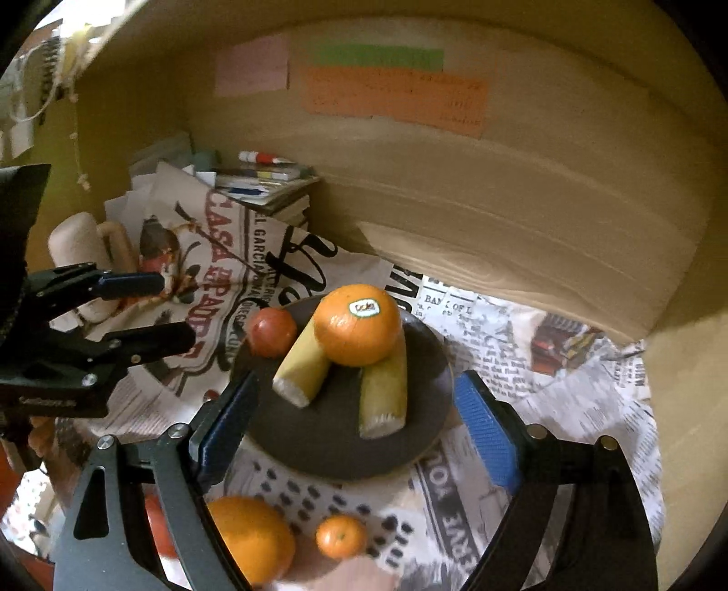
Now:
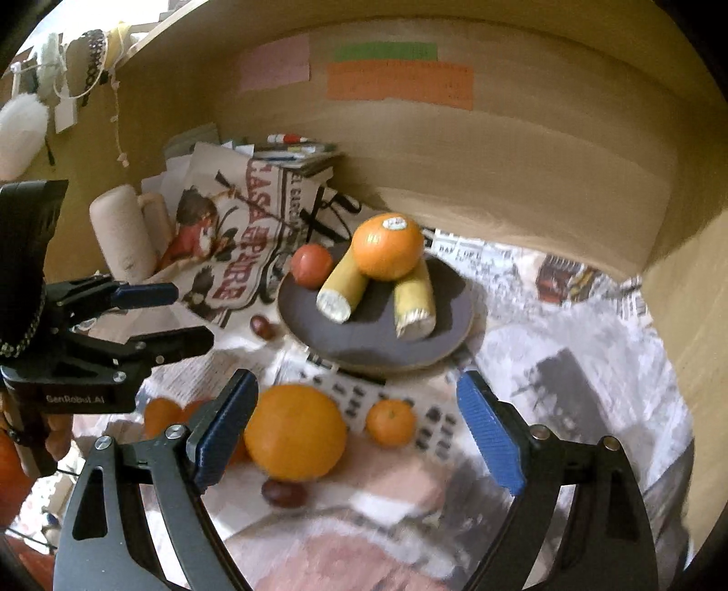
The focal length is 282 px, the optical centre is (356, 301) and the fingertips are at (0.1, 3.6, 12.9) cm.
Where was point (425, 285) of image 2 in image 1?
[398, 376]
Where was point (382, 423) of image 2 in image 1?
[330, 544]
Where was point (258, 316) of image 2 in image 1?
[212, 391]
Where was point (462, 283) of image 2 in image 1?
[445, 356]
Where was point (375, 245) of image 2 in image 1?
[340, 330]
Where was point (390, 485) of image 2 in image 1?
[338, 587]
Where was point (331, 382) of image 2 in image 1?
[279, 490]
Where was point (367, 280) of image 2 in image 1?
[330, 365]
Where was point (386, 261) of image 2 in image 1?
[353, 349]
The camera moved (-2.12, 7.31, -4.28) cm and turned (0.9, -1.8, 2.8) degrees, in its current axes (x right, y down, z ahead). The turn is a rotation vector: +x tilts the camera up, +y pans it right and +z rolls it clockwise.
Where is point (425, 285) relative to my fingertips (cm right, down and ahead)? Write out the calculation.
In image 1: (398, 376)
Lens distortion: small
Corrected for the turn = (398, 376) rotated by (-0.9, 1.8, -2.8) degrees = (411, 379)
Disparity in y = 379 - 285 = 94 px
Pixels from centre = 379 - 301 = 78 px
Depth = (focal length * move down - pixels from centre * move ahead) / disparity = (282 * 7.31 - 78 * (-4.28)) / 94 = (2061.42 - (-333.84)) / 94 = 2395.26 / 94 = 25.5 cm
Right of the camera ≈ 6.4 cm
Down from the camera ≈ -1.5 cm
From the fingertips = (right, down, depth) - fingertips = (6.4, -1.5, 25.5) - (0.1, 3.6, 12.9) = (6.3, -5.1, 12.6) cm
Between the fingers? no
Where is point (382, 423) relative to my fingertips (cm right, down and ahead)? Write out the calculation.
In image 1: (330, 544)
Lens distortion: too large to triangulate
Depth ≈ 16.2 cm
Right of the camera ≈ 1.7 cm
Down from the camera ≈ 7.6 cm
From the fingertips = (right, down, depth) - fingertips = (1.7, 7.6, 16.2) - (0.1, 3.6, 12.9) = (1.6, 4.0, 3.3) cm
Between the fingers? no
